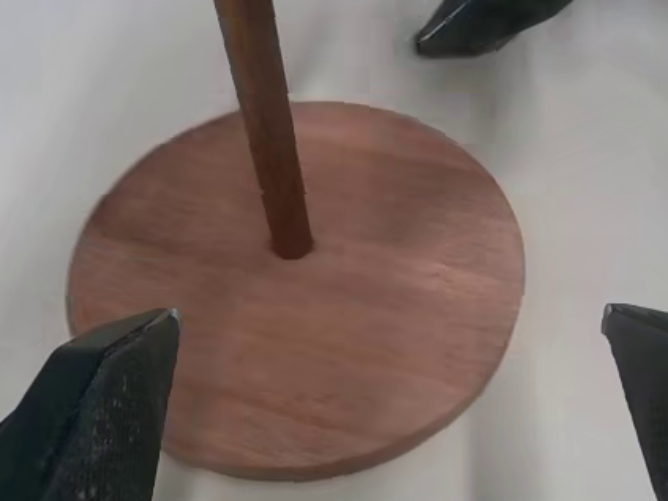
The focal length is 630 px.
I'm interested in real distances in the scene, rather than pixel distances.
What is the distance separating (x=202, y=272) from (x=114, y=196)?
51 millimetres

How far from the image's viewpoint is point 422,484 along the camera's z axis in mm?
171

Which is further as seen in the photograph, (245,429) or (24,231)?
(24,231)

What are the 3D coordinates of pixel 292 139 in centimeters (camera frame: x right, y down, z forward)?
(-1.0, -2.8, 16.1)

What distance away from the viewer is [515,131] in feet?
0.84

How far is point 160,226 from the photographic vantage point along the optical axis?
21.6 centimetres

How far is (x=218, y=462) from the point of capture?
165mm

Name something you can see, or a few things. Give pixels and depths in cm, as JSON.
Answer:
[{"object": "pole", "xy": [253, 67], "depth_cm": 14.2}]

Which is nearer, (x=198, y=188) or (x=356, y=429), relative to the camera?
(x=356, y=429)

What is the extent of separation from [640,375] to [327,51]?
0.24 metres

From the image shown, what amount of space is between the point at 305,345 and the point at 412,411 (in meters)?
0.04

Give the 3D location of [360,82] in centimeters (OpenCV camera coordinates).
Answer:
(1.2, -7.5, 28.0)

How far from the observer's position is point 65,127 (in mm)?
278

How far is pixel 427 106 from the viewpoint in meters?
0.27

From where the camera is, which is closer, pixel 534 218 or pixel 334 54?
pixel 534 218

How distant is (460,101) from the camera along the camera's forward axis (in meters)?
0.27

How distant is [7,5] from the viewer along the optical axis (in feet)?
1.17

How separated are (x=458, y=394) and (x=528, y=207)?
0.09 meters
